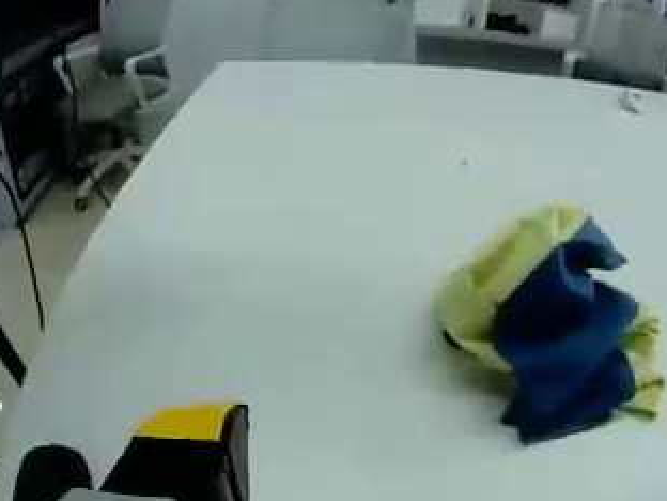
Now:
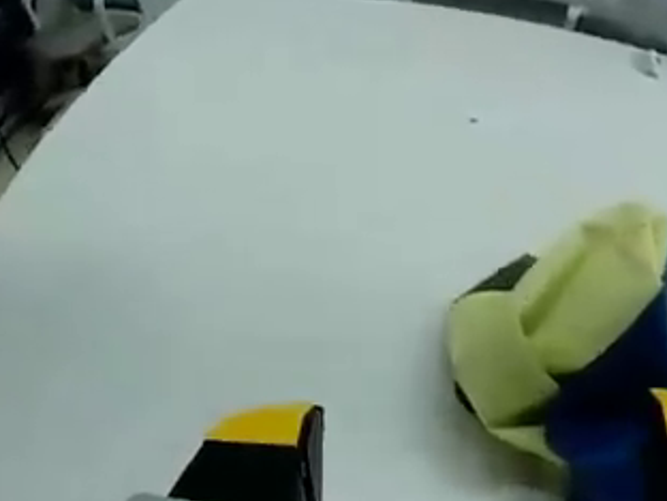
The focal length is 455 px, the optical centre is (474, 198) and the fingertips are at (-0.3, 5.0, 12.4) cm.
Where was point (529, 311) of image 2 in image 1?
[476, 268]
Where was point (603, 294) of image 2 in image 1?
[525, 256]
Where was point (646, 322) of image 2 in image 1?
[549, 269]
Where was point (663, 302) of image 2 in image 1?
[558, 255]
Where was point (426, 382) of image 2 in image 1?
[420, 329]
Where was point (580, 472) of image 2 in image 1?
[521, 374]
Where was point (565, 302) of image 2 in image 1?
[506, 265]
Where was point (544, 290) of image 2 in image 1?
[487, 256]
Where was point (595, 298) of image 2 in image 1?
[520, 260]
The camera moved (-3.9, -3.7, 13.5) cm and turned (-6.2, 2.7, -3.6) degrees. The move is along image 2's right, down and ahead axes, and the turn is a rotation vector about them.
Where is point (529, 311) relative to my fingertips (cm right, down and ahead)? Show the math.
Same point in image 1: (476, 268)
Lens distortion: small
Without the rotation = (476, 268) rotated by (6.2, -2.7, 3.6) degrees = (452, 218)
Disparity in y = 218 - 311 = -93 px
Pixels from centre = 218 - 198 = 20 px
Depth = (focal length * move down - pixels from centre * move ahead) / disparity = (455 * (-3.7) - 20 * 13.5) / (-93) = (-1683.5 - 270) / (-93) = -1953.5 / (-93) = 21.0 cm
Right of the camera = (x - centre x) * depth / focal length = (529 - 474) * 21.0 / 455 = 2.5 cm
Down from the camera = (y - centre y) * depth / focal length = (311 - 198) * 21.0 / 455 = 5.2 cm
From the fingertips = (right, down, depth) - fingertips = (2.5, 5.2, 21.0) - (-0.3, 5.0, 12.4) = (2.8, 0.2, 8.6) cm
Between the fingers? no
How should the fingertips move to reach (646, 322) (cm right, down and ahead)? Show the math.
Same point in image 1: (549, 269)
Lens distortion: too large to triangulate
Estimated depth ≈ 17.6 cm
Right of the camera ≈ 7.2 cm
Down from the camera ≈ 5.2 cm
From the fingertips = (right, down, depth) - fingertips = (7.2, 5.2, 17.6) - (-0.3, 5.0, 12.4) = (7.5, 0.2, 5.2) cm
Between the fingers? no
